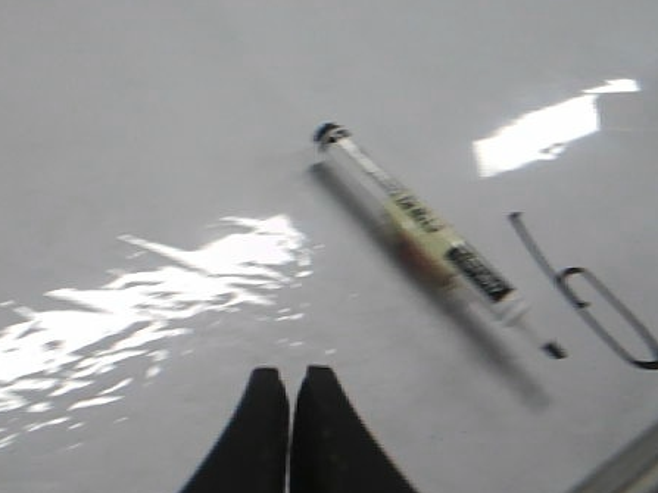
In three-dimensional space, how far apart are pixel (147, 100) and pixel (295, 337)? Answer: 13.1cm
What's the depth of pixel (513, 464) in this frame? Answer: 28.5cm
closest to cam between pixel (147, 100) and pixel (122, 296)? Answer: pixel (122, 296)
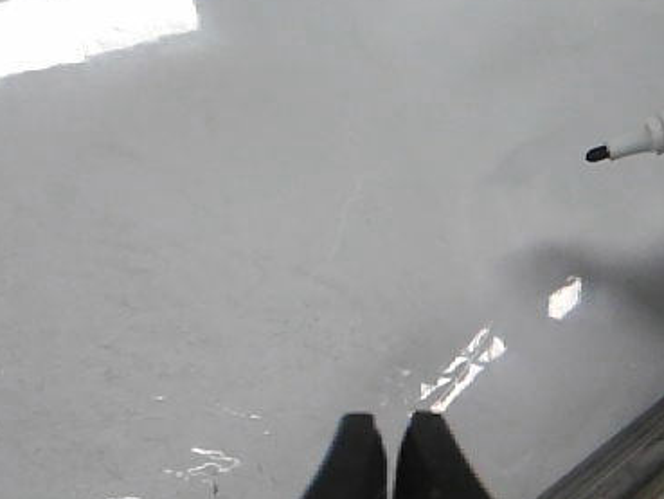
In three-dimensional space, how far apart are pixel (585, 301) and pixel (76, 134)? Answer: 19.2cm
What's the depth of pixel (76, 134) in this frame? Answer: 25.9cm
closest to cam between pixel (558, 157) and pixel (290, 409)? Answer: pixel (290, 409)
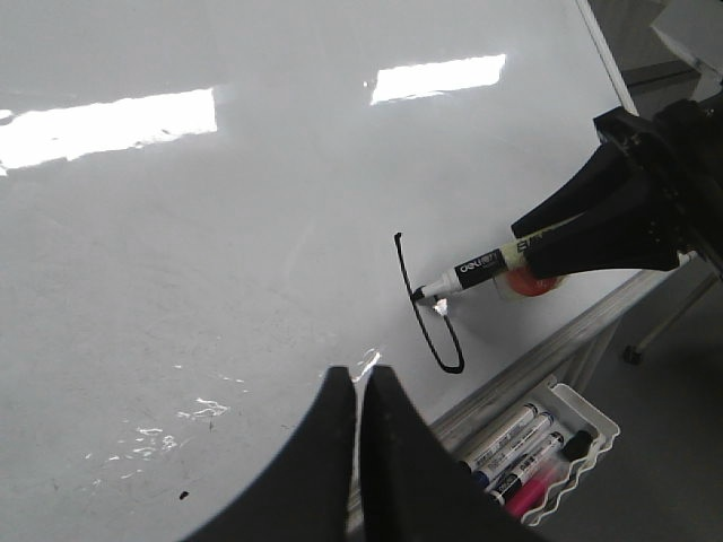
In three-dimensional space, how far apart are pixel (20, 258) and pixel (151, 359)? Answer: 6.5cm
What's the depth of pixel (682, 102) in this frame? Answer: 30.6cm
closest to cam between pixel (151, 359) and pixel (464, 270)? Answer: pixel (151, 359)
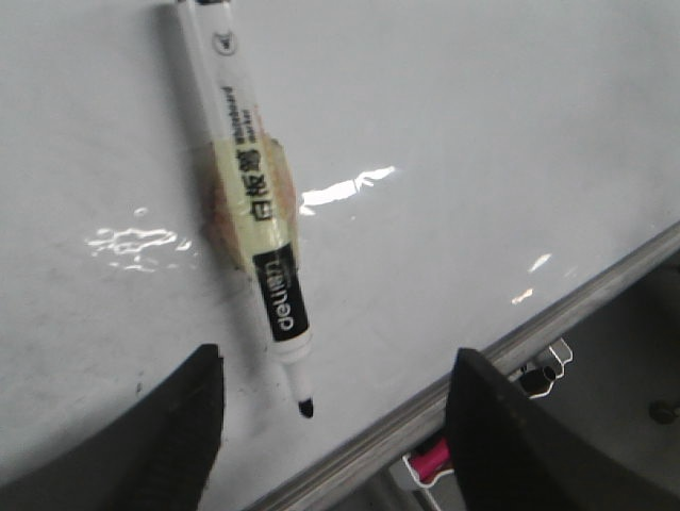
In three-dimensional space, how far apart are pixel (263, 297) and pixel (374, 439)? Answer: 10.0cm
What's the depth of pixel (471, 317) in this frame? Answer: 26.1cm
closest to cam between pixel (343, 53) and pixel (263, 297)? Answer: pixel (263, 297)
